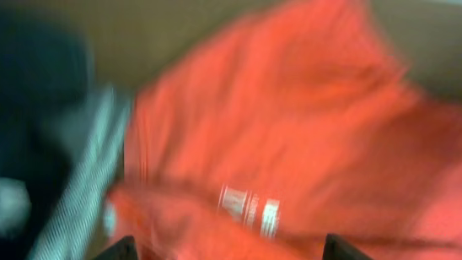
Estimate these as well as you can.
If the camera pans steadily, which direction, left or right, makes the grey garment seen at (x=88, y=131) drop out of view soonest?
[A] left
[B] right
B
To group a napkin with the grey garment seen at (x=88, y=131), which side of the photo, left or right, should it be placed on?
[A] left
[B] right
A
